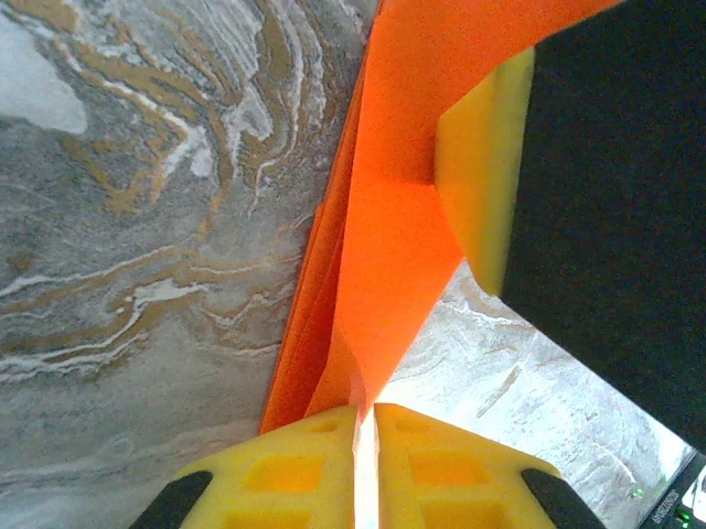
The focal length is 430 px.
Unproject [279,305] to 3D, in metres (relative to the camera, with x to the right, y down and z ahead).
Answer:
(-0.015, 0.008, 0.085)

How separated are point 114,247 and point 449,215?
58mm

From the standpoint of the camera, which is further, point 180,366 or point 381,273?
point 381,273

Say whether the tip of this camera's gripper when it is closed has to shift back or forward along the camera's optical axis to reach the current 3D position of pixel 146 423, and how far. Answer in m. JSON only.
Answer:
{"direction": "back", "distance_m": 0.019}

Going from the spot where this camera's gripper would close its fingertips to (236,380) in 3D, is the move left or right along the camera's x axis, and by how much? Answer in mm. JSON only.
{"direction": "left", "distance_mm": 25}

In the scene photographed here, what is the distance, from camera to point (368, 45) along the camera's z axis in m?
0.08

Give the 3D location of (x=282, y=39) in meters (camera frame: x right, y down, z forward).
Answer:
(-0.013, -0.039, 0.073)

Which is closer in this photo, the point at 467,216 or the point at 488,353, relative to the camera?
the point at 467,216

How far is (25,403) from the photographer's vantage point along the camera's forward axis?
2.45 inches

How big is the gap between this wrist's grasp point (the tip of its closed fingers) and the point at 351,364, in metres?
0.01

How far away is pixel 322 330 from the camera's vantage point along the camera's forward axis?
9.2 centimetres

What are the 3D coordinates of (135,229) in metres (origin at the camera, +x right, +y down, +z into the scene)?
(-0.034, -0.005, 0.066)

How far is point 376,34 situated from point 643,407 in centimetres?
7.6

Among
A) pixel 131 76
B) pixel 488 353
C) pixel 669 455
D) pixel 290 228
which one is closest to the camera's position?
pixel 131 76

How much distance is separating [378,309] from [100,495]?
6.2 centimetres

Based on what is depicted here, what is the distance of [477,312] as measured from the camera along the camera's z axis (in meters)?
0.13

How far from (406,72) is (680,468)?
1.424 ft

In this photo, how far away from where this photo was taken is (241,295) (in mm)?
79

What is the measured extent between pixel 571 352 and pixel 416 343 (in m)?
0.06

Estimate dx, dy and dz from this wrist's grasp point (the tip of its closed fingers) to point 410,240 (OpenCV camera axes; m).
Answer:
(0.011, -0.041, 0.006)

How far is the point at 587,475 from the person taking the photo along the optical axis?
0.22 m

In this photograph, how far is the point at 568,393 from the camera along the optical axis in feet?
0.59

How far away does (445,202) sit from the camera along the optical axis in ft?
0.29

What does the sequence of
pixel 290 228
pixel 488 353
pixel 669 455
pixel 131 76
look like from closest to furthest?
pixel 131 76 → pixel 290 228 → pixel 488 353 → pixel 669 455

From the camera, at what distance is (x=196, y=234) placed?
0.236ft

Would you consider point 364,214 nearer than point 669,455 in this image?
Yes
